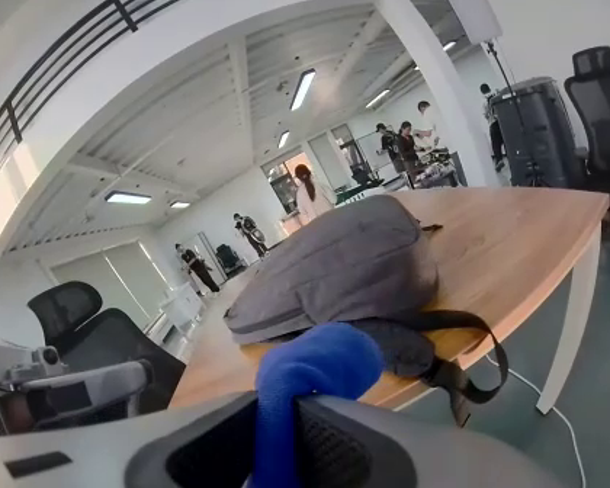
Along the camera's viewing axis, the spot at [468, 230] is 43.7 cm out.
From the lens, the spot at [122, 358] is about 58.9 cm away.
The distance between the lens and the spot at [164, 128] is 243.5 cm.
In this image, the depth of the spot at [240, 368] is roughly 36.3 cm.
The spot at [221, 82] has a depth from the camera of 229.0 cm.
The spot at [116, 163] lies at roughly 229.1 cm from the camera.
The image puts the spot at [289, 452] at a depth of 7.3 cm.
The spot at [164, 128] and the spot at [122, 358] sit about 292.2 cm from each other.
